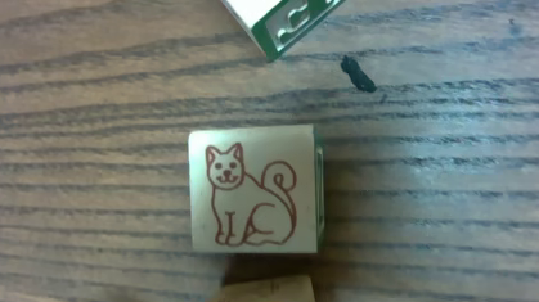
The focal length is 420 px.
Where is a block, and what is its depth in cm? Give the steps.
Position in the image: (256, 166)
Edges: (255, 128), (257, 251)
Size in the image = sqrt((257 - 255)^2 + (251 - 128)^2) = 123 px
Actual size ≈ 2.9 cm
Distance = focal length * actual size / size in the image = 420 * 2.9 / 123 = 9.9 cm
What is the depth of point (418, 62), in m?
0.119
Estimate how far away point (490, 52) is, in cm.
11.5
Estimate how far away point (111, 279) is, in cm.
14.3
